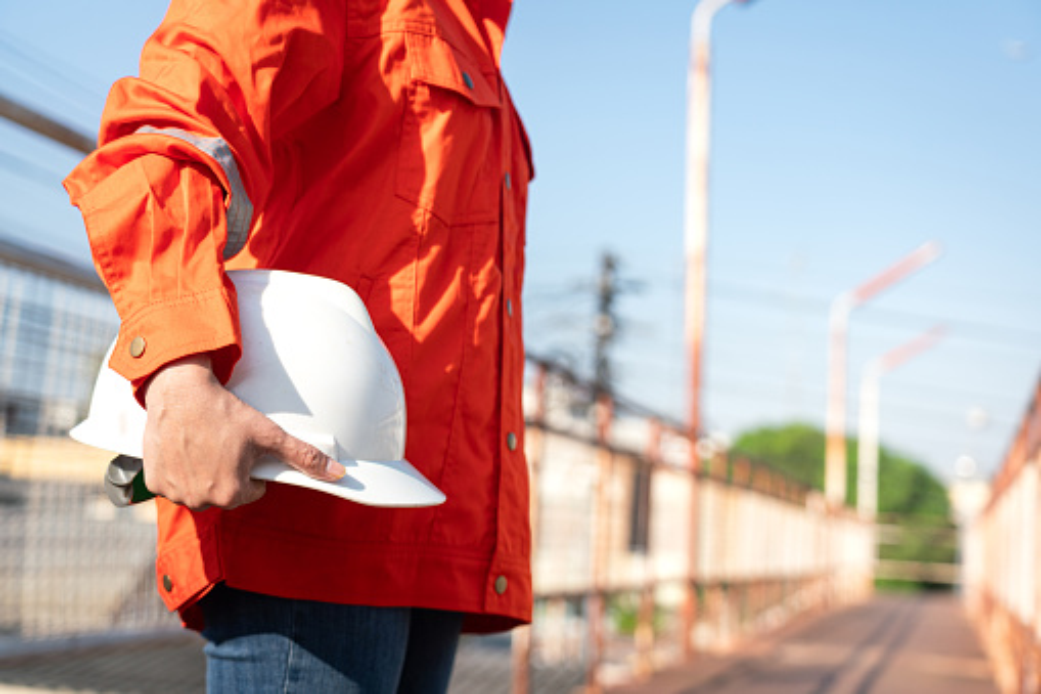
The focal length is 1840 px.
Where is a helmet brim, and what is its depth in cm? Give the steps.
Location: (363, 482)
Edge pixels: (252, 471), (444, 496)
Size in pixels = sqrt((444 - 252)^2 + (496 - 471)^2) = 194 px
Actual size: about 15.2 cm
Distance = focal length * actual size / size in pixels = 1840 * 15.2 / 194 = 144.2 cm
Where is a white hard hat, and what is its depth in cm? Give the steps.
Location: (299, 389)
Edge pixels: (111, 353), (401, 410)
Size in pixels = sqrt((401 - 111)^2 + (410 - 353)^2) = 296 px
Actual size: about 23.6 cm
Distance = focal length * actual size / size in pixels = 1840 * 23.6 / 296 = 146.7 cm
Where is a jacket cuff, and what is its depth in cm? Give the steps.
Location: (178, 336)
Edge pixels: (109, 361), (236, 320)
Size in pixels = sqrt((236 - 109)^2 + (361 - 320)^2) = 133 px
Actual size: about 10.1 cm
Distance = focal length * actual size / size in pixels = 1840 * 10.1 / 133 = 139.7 cm
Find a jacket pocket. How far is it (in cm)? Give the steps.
Location: (450, 134)
Edge pixels: (438, 37), (459, 222)
Size in pixels = sqrt((459 - 438)^2 + (222 - 37)^2) = 186 px
Actual size: about 17.0 cm
Distance = focal length * actual size / size in pixels = 1840 * 17.0 / 186 = 168.2 cm
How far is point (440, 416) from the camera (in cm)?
165.5
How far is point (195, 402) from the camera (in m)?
1.370
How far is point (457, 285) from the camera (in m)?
1.668
